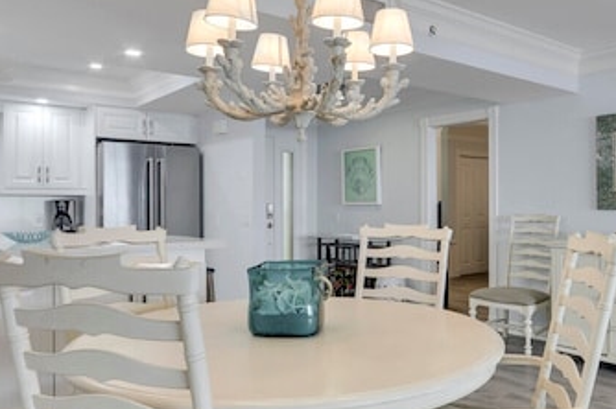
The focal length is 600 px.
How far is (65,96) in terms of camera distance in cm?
573

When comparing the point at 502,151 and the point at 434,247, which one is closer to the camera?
the point at 502,151

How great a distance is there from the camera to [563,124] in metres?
4.69

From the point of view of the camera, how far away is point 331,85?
2.10 metres

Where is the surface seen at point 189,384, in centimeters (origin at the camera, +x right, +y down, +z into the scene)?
(-20, 31, 110)

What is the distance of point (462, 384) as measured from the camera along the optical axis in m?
1.39

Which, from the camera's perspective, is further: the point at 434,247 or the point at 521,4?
the point at 434,247

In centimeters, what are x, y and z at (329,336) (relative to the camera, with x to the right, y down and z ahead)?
(7, 39, 181)

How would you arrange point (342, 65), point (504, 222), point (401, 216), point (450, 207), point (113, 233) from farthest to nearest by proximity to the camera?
point (450, 207)
point (401, 216)
point (504, 222)
point (113, 233)
point (342, 65)

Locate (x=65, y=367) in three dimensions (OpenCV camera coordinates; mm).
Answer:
(-450, 306, 1212)

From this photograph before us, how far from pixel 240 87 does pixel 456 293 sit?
5819 mm

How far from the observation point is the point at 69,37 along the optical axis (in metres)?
3.49

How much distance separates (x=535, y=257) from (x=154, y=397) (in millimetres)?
3997

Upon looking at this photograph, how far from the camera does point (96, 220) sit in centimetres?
599

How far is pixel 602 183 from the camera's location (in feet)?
14.3

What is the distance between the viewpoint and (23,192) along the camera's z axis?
568 centimetres

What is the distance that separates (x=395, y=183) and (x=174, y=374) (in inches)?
211

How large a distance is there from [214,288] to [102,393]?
5.03 metres

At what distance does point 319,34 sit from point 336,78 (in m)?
1.35

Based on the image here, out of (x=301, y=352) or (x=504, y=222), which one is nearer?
(x=301, y=352)

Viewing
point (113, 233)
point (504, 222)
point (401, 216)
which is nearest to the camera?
point (113, 233)

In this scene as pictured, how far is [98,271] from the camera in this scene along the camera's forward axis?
3.57 feet

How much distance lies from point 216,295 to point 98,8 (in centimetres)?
396
